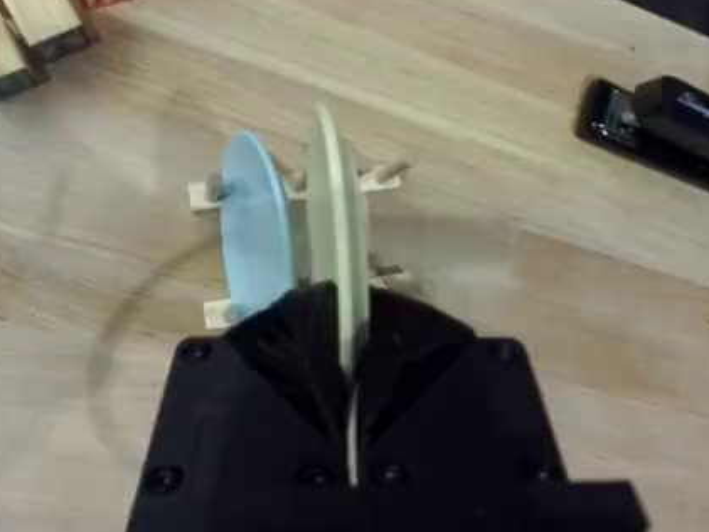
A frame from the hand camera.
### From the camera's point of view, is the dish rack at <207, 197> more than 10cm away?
yes

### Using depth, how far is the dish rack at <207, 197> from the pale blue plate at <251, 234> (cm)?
4.4cm

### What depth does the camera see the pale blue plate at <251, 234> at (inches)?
12.3in

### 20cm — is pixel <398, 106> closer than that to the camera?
no

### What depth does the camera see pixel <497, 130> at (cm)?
41.1cm

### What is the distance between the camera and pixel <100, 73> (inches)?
13.7in

